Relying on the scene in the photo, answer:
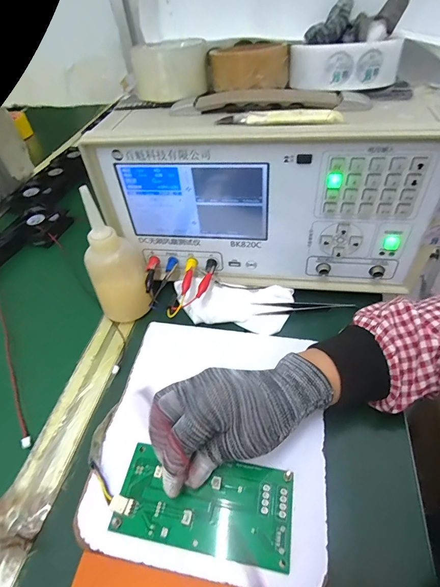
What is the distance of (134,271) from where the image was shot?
380 mm

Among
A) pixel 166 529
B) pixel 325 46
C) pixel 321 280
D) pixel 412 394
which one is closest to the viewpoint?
pixel 166 529

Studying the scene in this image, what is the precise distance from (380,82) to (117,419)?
412 mm

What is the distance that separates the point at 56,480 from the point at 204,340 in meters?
0.188

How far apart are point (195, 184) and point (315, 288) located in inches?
7.41

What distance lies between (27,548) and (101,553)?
0.221ft

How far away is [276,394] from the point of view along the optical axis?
25.9cm

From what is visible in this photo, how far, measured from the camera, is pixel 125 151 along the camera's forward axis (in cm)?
33.1

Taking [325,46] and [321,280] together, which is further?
[321,280]

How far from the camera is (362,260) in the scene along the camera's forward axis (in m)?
0.377

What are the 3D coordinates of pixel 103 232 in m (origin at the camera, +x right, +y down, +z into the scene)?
(-0.122, -0.064, 0.350)

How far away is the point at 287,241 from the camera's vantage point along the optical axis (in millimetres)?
377

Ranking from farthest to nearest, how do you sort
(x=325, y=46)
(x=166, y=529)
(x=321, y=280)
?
(x=321, y=280) → (x=325, y=46) → (x=166, y=529)

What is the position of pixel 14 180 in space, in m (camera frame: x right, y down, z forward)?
(-0.396, -0.217, 0.644)

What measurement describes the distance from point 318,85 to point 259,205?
13.2 cm

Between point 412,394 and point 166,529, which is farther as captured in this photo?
point 412,394

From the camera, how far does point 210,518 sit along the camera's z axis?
0.255 metres

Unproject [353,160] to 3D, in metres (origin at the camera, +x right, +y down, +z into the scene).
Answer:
(0.119, -0.119, 0.299)

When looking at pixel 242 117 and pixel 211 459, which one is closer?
pixel 211 459

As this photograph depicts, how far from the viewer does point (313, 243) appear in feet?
1.216

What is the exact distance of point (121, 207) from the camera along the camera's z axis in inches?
14.96

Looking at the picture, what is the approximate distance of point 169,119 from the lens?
0.339 metres

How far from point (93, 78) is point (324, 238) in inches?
15.63
